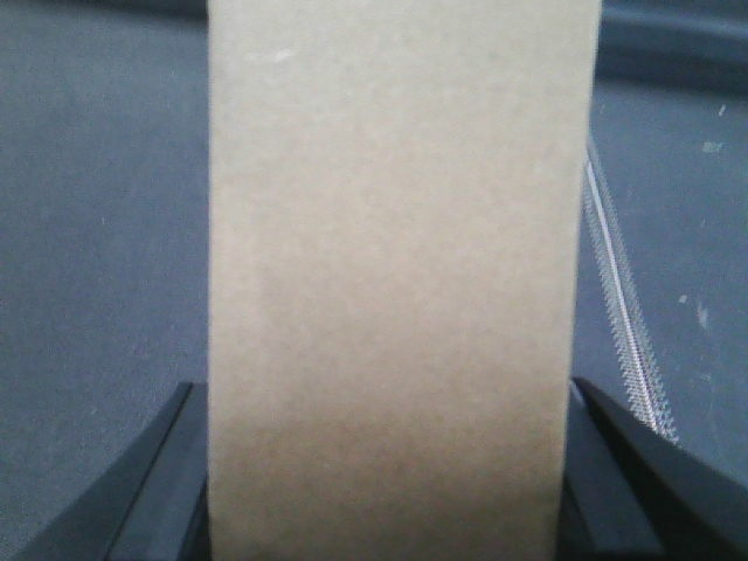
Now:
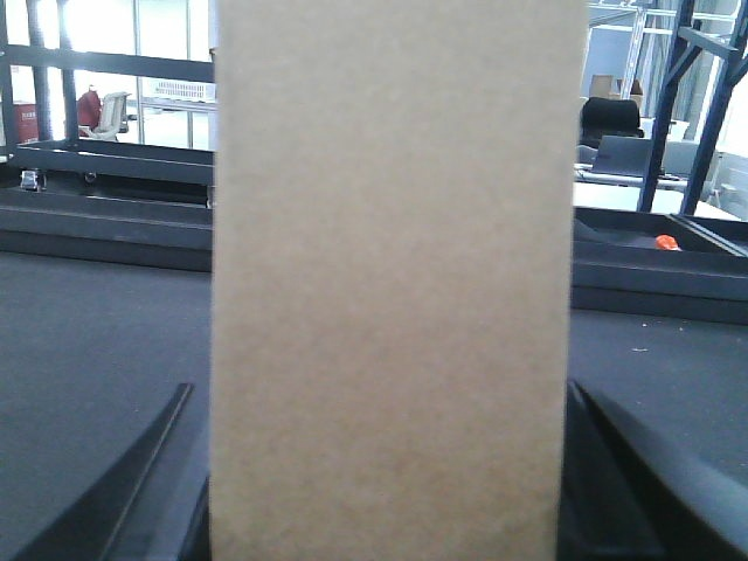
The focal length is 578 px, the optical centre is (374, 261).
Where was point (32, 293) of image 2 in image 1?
out of view
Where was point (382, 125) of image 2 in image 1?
moved
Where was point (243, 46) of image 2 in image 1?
moved
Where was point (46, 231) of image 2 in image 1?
out of view
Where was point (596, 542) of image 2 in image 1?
on the gripper
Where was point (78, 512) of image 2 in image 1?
on the gripper
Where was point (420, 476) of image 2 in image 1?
moved
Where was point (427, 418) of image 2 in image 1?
moved
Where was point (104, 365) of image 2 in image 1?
[53, 167]
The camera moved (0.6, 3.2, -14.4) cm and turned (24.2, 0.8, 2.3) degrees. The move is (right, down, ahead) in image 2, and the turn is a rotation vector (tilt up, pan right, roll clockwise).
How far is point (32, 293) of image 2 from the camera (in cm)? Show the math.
Match in image 1: out of view, so can't triangulate
Depth ~ 81.4 cm
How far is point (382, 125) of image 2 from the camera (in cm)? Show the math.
Match in image 1: it moved, so can't triangulate
Depth ~ 8.5 cm
